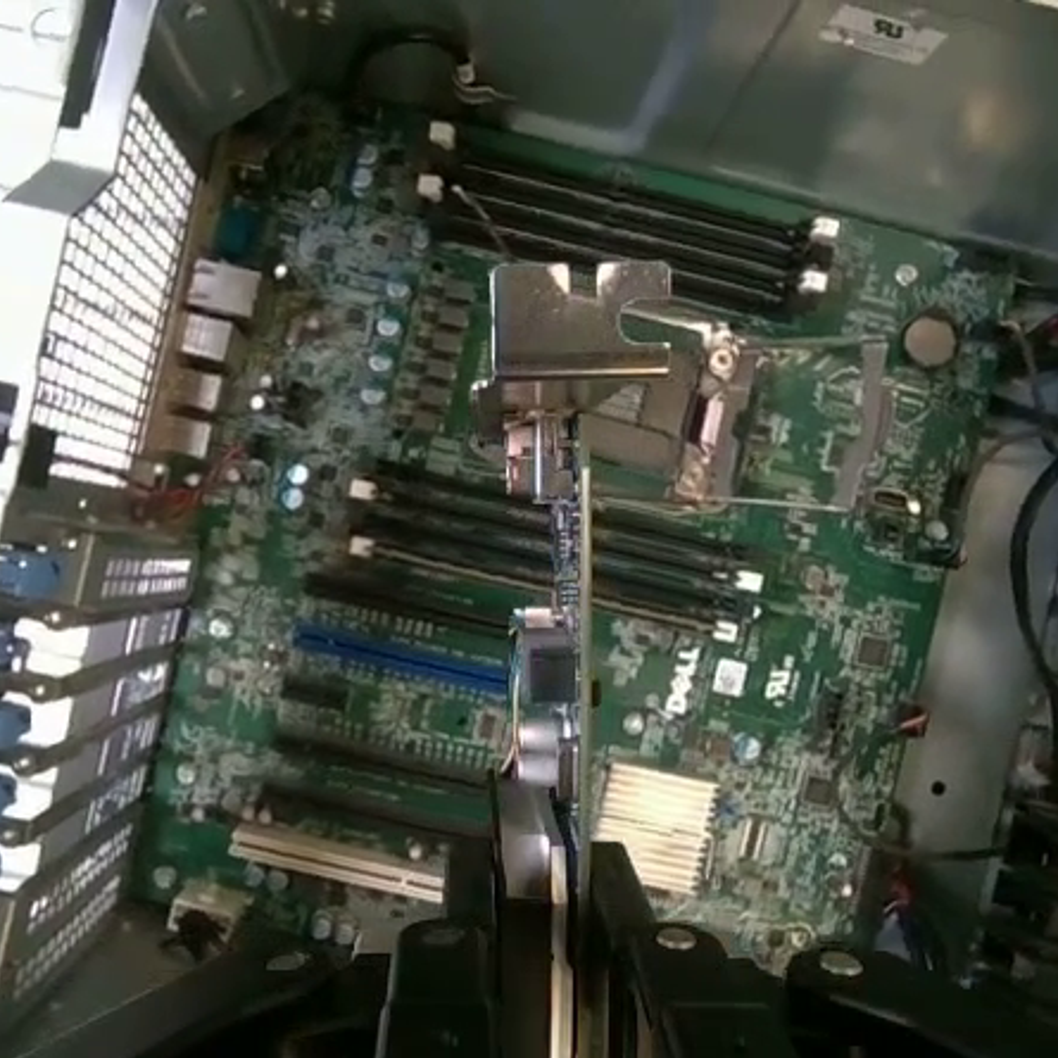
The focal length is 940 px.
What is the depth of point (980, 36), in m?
0.242
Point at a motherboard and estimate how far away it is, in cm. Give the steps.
Position in the image: (766, 593)
Endpoints: (203, 499), (930, 634)
Span in the image = √((930 − 203)² + (634 − 499)²) = 739 px
Real span ≈ 28.6 cm
Depth = focal length × real span ÷ span in the image = 940 × 28.6 ÷ 739 = 36.4 cm
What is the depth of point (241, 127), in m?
0.333
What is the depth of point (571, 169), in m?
0.356
